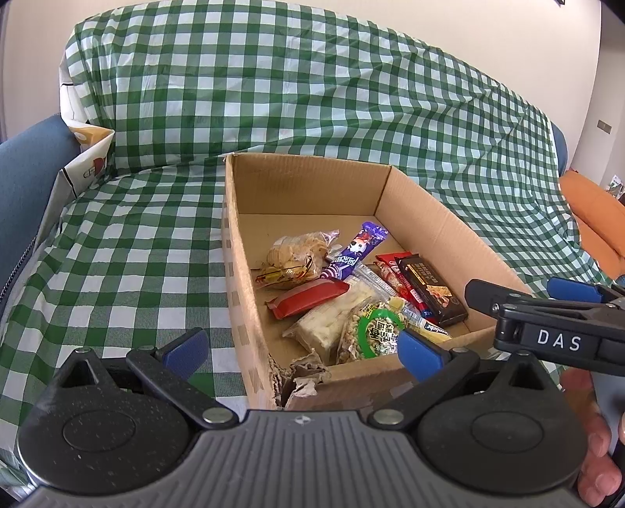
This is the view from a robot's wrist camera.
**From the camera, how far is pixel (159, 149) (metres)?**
0.526 m

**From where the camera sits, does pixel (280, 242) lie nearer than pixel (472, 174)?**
yes

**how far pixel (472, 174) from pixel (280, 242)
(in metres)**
0.766 m

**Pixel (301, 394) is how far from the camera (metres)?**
0.139 m

